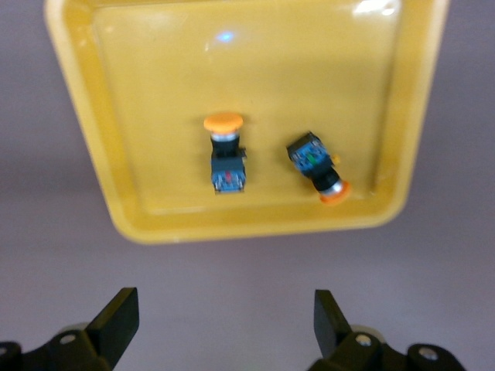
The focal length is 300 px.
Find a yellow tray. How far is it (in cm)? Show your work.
Position in the image: (339, 69)
Opposite edges: (80, 121), (421, 121)
Size in pixels = 421 − 80 = 341 px
Real size ≈ 33.6 cm
Depth = focal length × real size ÷ size in pixels = 300 × 33.6 ÷ 341 = 29.6 cm
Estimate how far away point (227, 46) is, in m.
0.28
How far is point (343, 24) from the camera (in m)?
0.28
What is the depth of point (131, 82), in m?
0.30
